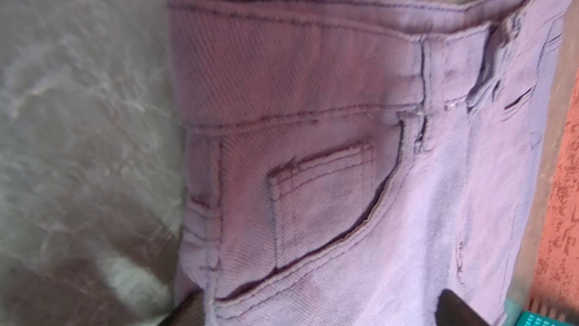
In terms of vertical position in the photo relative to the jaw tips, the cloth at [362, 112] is further up.
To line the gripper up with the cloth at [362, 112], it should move 2 cm to the right and 5 cm up.
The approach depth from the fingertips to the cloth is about 5 cm.
